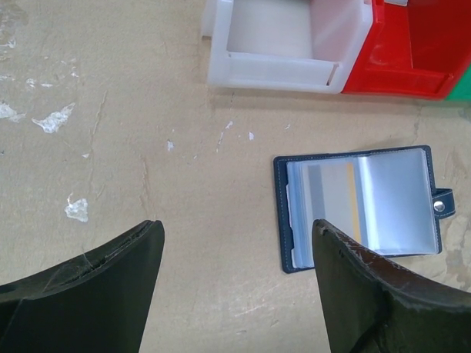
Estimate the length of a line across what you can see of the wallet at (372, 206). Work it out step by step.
Physical size ~ 16.2 cm
Opposite edges: (278, 215), (453, 199)
Size in the image = sqrt((453 - 278)**2 + (215 - 199)**2) = 176 px
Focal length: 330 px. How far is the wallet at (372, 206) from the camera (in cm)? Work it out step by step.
Depth = focal length * physical size / size in the image = 330 * 16.2 / 176 = 30.4 cm
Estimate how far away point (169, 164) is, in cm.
27.1
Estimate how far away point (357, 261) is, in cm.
9.3
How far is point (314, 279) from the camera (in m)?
0.30
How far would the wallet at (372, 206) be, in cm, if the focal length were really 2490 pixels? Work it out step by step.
Depth = focal length * physical size / size in the image = 2490 * 16.2 / 176 = 229.2 cm
